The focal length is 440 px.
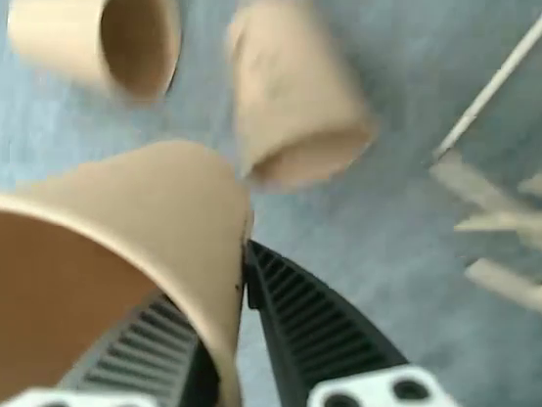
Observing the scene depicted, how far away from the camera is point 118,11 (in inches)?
11.93

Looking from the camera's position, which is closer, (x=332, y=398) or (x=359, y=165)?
(x=332, y=398)

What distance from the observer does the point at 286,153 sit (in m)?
0.286

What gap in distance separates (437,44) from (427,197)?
94 mm

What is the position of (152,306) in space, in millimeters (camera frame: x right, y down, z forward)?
(-26, 22, 97)

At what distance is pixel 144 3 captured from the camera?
0.978 ft

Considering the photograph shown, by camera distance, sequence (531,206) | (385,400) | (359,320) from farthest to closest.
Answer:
(531,206), (359,320), (385,400)

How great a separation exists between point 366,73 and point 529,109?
0.099 m

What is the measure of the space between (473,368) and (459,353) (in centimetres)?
1.2

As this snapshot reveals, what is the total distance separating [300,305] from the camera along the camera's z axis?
0.329ft

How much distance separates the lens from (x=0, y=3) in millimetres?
331

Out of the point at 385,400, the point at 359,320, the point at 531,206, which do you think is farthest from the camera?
the point at 531,206

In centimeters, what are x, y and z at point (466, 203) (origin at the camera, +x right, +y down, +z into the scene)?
(11.9, 0.0, 26.8)

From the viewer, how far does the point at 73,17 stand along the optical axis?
0.256m

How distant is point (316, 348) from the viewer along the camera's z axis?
8.8 centimetres

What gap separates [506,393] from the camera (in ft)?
0.881

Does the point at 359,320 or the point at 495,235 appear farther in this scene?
the point at 495,235

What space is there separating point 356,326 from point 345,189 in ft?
0.625

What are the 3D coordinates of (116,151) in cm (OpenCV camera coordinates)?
(-11.0, -3.7, 31.8)

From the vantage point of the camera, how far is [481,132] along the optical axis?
0.261 meters

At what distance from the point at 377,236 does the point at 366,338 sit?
0.191m

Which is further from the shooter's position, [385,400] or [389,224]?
[389,224]

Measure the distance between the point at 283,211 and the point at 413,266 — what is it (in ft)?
0.289
